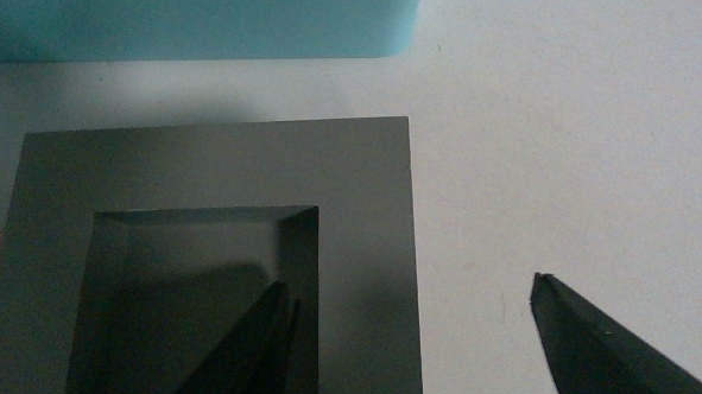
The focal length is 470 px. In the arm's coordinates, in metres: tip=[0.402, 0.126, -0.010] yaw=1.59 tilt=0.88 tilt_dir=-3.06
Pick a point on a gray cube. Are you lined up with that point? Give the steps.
Gray cube: pixel (364, 167)
Going straight down, the gripper lands at: (389, 290)
Error right in the picture ≈ -0.006 m
Error up in the picture ≈ 0.024 m
Picture right, in the arm's axes = (cos(yaw), sin(yaw)) = (cos(1.59), sin(1.59)) = (-0.019, 1.000)
Picture up, in the arm's axes = (-sin(yaw), cos(yaw)) = (-1.000, -0.019)
Move = error right × picture right + error up × picture up = -0.006 × (-0.019, 1.000) + 0.024 × (-1.000, -0.019) = (-0.024, -0.006) m
Goal = tip + move = (0.402, 0.126) + (-0.024, -0.006) = (0.378, 0.120) m
Distance to move = √((-0.024)² + (-0.006)²) = 0.025 m
Lined up (within 0.02 m)? 0.025 ≥ 0.02, so no
